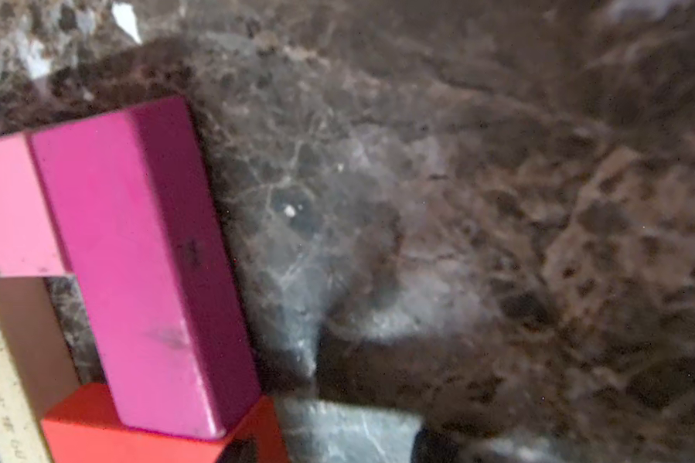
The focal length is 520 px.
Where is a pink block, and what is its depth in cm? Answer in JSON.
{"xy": [120, 165], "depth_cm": 9.1}
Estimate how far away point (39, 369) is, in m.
0.134
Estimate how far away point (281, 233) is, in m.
0.098
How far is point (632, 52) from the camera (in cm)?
6.6
